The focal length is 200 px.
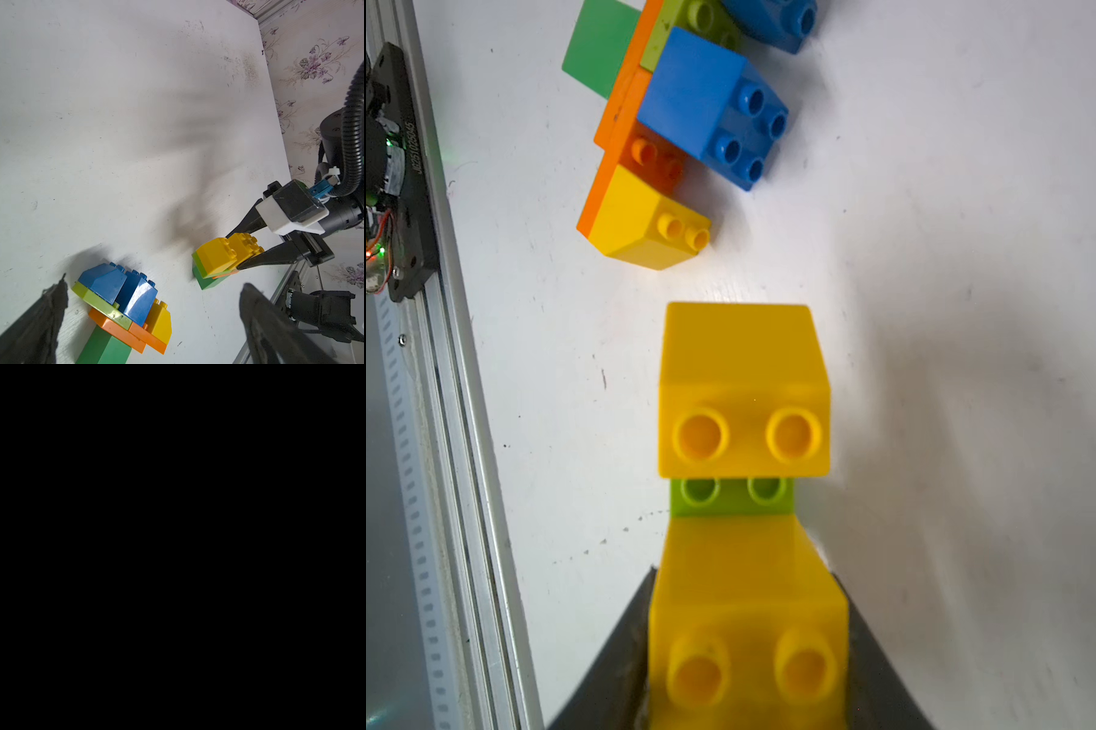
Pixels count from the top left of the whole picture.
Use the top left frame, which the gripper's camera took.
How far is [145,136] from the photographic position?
0.293 m

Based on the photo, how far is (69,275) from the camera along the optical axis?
0.197m

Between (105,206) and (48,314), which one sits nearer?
(48,314)

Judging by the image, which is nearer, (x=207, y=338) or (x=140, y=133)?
(x=140, y=133)

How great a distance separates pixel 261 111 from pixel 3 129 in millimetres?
618

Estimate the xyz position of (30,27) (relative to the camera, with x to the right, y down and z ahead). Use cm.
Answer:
(-16.0, -15.3, 19.3)

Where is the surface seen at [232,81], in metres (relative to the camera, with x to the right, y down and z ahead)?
(0.120, -0.229, 0.518)

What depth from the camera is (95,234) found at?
8.75 inches

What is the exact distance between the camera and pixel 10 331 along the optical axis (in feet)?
0.198

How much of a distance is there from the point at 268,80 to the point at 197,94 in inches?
16.20

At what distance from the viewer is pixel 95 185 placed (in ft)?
0.748

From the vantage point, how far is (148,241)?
0.908 ft

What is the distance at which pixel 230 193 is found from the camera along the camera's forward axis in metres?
0.451

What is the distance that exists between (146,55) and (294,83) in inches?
24.62

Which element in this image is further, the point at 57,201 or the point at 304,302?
the point at 304,302

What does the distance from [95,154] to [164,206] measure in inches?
4.86

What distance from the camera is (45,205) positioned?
0.187 meters
